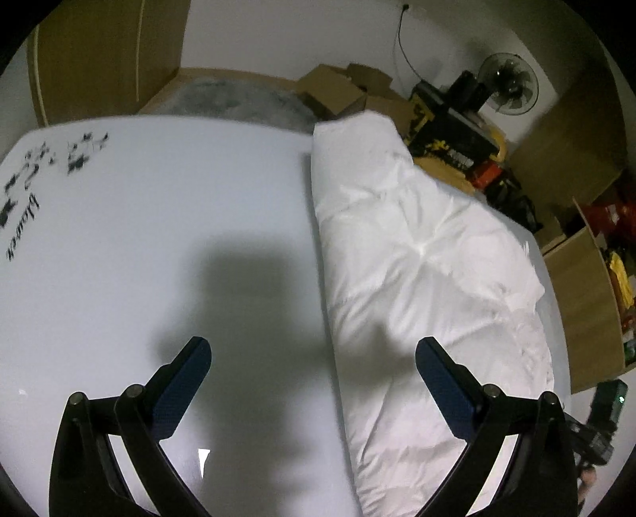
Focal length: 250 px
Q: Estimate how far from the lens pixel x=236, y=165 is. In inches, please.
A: Roughly 9.8 in.
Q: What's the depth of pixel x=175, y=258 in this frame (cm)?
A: Roughly 17.6 cm from the viewpoint.
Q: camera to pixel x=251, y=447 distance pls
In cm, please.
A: It's 13.1 cm away.
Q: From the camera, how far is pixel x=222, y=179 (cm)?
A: Pixel x=222, y=179 sits about 23.2 cm away.
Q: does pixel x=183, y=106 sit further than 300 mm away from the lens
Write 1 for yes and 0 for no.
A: 1
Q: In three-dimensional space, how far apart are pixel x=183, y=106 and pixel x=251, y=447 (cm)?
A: Somewhere around 115.8 cm.
